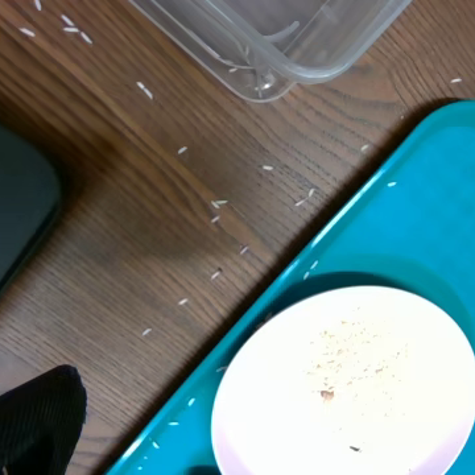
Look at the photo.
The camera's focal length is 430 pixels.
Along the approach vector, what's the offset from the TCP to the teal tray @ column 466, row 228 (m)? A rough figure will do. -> 0.20 m
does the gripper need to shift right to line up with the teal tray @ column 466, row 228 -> yes
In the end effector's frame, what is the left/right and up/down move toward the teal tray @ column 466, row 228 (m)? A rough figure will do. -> 0.12 m right and 0.05 m down
